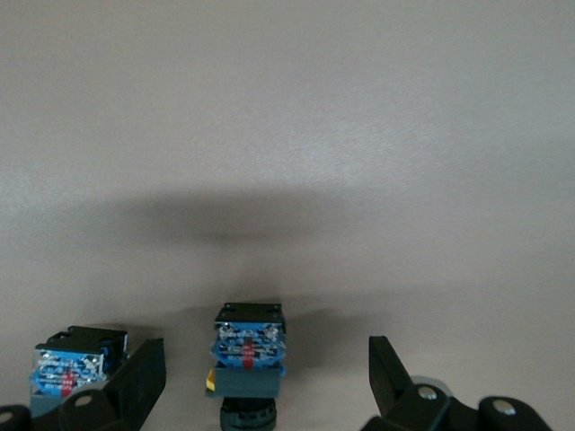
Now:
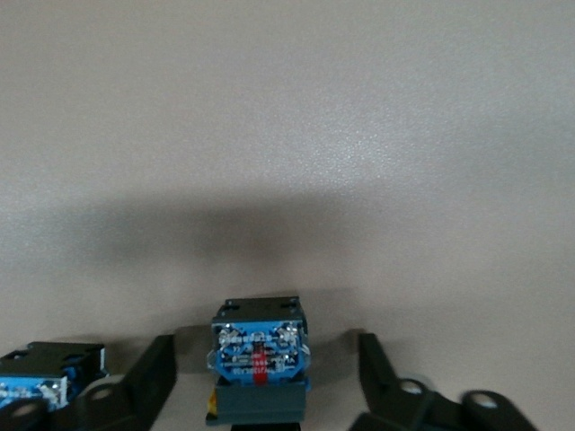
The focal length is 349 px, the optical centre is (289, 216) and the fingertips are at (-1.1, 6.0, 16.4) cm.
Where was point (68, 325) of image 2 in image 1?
[100, 314]
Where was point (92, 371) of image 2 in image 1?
[119, 351]
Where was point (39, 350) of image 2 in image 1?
[79, 333]
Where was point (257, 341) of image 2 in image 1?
[248, 336]
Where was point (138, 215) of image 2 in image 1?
[153, 213]
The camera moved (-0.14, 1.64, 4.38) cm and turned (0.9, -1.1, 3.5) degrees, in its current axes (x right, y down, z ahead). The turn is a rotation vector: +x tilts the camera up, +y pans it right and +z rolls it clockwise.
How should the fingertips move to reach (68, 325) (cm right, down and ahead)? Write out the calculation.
In image 1: (100, 314)
Lens distortion: small
With the camera's turn undone = (100, 314) rotated by (-0.9, 1.1, -3.5) degrees = (114, 330)
Shift in x = 114 - 68 = 46 px
Pixels from centre = 114 - 289 = -175 px
Depth = (focal length * move right - pixels from centre * move ahead) / shift = (349 * (-0.14) - (-175) * 4.38) / 46 = (-48.86 - (-766.5)) / 46 = 717.64 / 46 = 15.6 cm
Right of the camera = (x - centre x) * depth / focal length = (68 - 289) * 15.6 / 349 = -9.9 cm
Down from the camera = (y - centre y) * depth / focal length = (325 - 216) * 15.6 / 349 = 4.9 cm
Offset = (right, down, depth) - fingertips = (-9.9, 4.9, 15.6) - (-1.1, 6.0, 16.4) = (-8.8, -1.1, -0.8) cm
Between the fingers? no
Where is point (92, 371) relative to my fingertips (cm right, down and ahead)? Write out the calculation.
In image 1: (119, 351)
Lens distortion: small
With the camera's turn undone = (119, 351) rotated by (-0.9, 1.1, -3.5) degrees = (135, 366)
Shift in x = 135 - 92 = 43 px
Pixels from centre = 135 - 289 = -154 px
Depth = (focal length * move right - pixels from centre * move ahead) / shift = (349 * (-0.14) - (-154) * 4.38) / 43 = (-48.86 - (-674.52)) / 43 = 625.66 / 43 = 14.6 cm
Right of the camera = (x - centre x) * depth / focal length = (92 - 289) * 14.6 / 349 = -8.2 cm
Down from the camera = (y - centre y) * depth / focal length = (371 - 216) * 14.6 / 349 = 6.5 cm
Offset = (right, down, depth) - fingertips = (-8.2, 6.5, 14.6) - (-1.1, 6.0, 16.4) = (-7.1, 0.5, -1.8) cm
Between the fingers? no
